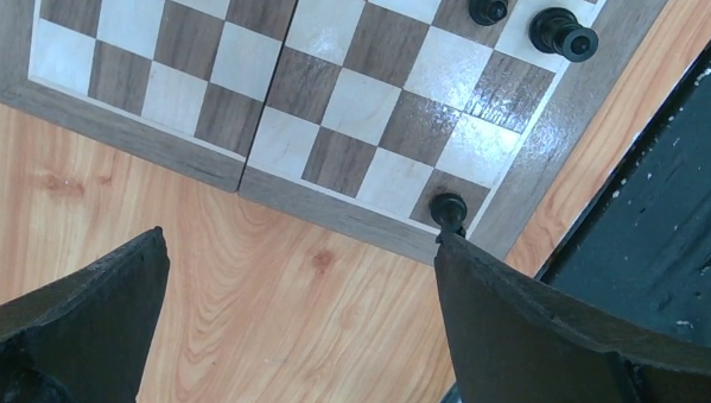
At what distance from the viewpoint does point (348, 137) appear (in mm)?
251

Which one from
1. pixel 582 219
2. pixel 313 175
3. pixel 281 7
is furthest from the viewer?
pixel 582 219

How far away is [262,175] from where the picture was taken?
0.263 meters

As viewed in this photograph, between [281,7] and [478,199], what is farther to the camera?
[478,199]

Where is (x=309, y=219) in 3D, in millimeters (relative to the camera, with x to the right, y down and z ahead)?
(-25, 9, 273)

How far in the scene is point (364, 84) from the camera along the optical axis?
0.783ft

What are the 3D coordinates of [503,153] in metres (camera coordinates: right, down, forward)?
(0.070, -0.023, 0.251)

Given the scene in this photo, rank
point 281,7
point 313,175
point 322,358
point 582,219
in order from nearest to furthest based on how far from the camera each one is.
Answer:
point 281,7 < point 313,175 < point 582,219 < point 322,358

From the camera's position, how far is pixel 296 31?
0.751ft

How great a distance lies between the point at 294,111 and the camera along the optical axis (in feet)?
0.808

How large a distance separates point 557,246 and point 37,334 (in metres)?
0.285

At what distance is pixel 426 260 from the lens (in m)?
0.280

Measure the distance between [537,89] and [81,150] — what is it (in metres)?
0.252

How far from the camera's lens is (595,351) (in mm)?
74

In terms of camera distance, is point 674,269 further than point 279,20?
Yes

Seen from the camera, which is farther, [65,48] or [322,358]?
[322,358]

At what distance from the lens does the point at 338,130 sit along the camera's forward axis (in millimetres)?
249

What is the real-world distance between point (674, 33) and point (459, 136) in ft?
0.353

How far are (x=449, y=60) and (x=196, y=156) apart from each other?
0.438ft

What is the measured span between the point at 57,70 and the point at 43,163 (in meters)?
0.080

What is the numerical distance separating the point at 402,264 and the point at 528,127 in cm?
11.2

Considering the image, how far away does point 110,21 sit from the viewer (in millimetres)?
231

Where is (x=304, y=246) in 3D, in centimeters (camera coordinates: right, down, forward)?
(-3.2, 2.7, 31.2)
